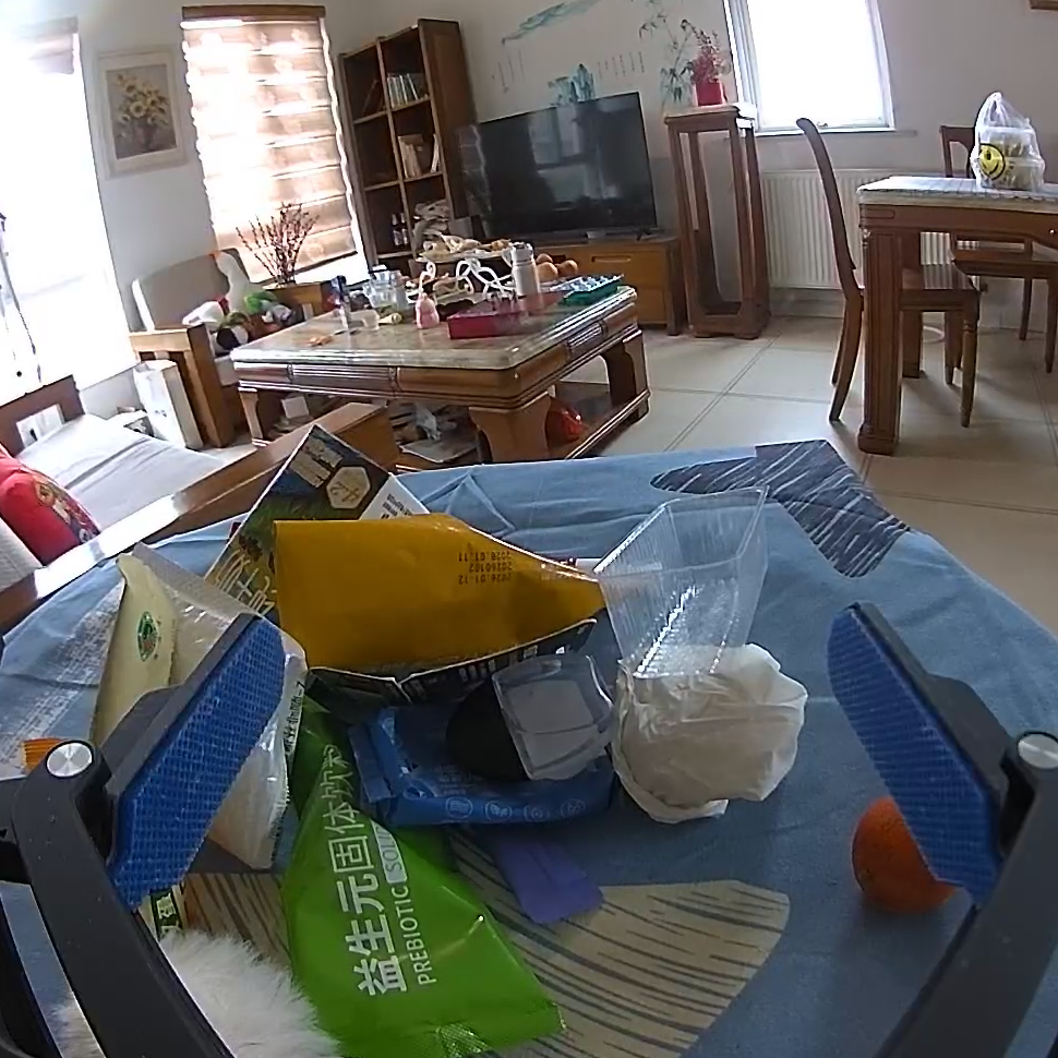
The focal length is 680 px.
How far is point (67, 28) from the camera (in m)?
2.366
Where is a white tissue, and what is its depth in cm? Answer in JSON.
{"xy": [700, 741], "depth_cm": 17.4}
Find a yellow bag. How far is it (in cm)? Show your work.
Location: (428, 588)
Edges: (435, 514), (440, 662)
Size in pixels = √((440 - 435)² + (662 - 514)²) = 148 px
Actual size ≈ 5.2 cm
Distance = focal length × actual size / size in pixels = 680 × 5.2 / 148 = 23.9 cm
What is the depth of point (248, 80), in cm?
339.3
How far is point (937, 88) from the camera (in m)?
2.456
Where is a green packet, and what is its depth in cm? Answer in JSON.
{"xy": [428, 972], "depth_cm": 12.9}
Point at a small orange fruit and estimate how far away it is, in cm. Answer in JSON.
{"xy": [894, 879], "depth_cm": 12.5}
